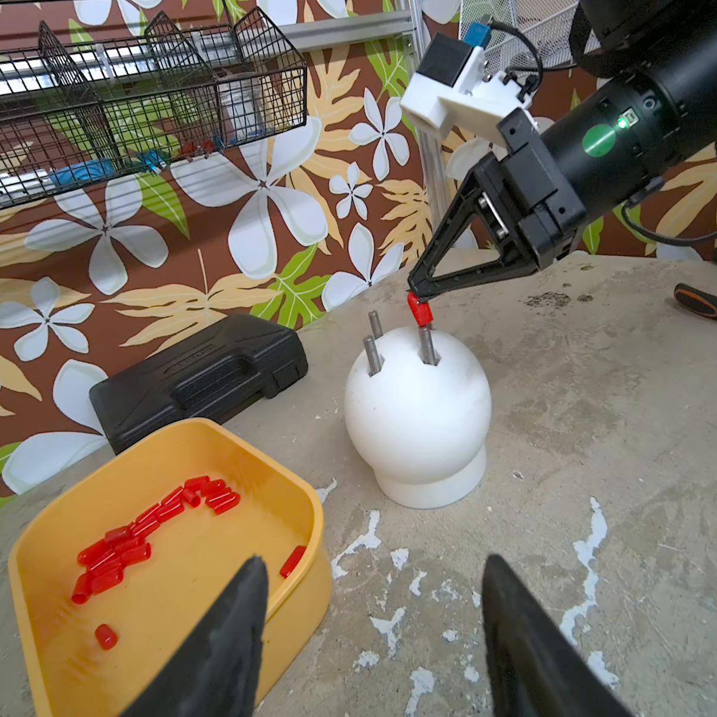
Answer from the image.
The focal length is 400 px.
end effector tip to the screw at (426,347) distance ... 200 mm
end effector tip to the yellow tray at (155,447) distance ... 357 mm
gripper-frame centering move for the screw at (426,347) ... 35 mm to the right, 38 mm down
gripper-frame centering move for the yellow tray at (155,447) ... 211 mm to the left, 160 mm down
